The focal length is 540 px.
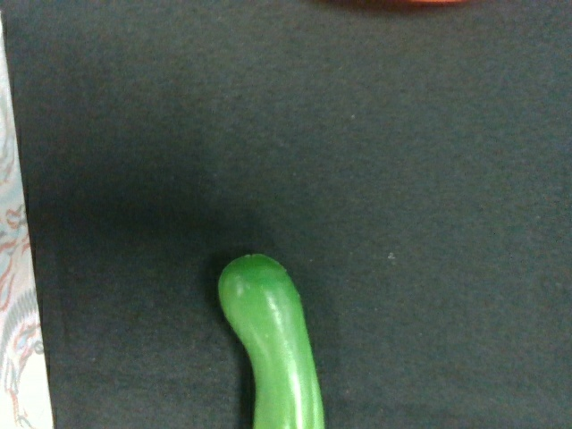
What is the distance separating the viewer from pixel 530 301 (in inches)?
8.25

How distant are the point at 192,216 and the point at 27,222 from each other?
0.063m

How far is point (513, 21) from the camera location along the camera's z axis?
20.9 centimetres

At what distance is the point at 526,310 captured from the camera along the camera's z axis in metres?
0.209

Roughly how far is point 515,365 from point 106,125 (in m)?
0.182

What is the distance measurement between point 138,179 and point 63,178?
0.029m

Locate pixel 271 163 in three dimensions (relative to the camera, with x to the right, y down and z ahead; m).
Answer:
(-0.006, -0.020, 0.210)

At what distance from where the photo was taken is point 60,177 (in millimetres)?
211

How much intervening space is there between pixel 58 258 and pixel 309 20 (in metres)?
0.133

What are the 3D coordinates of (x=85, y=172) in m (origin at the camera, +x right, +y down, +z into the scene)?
(-0.078, -0.017, 0.211)

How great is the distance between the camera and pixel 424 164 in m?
0.210

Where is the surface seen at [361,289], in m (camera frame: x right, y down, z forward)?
(0.029, 0.029, 0.210)

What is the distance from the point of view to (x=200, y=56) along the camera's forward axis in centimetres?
21.0

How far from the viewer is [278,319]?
0.615 ft

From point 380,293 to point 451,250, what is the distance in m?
0.032

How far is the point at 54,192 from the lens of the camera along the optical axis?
211 millimetres

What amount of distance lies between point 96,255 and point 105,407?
5.9cm

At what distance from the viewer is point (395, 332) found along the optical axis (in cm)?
21.0
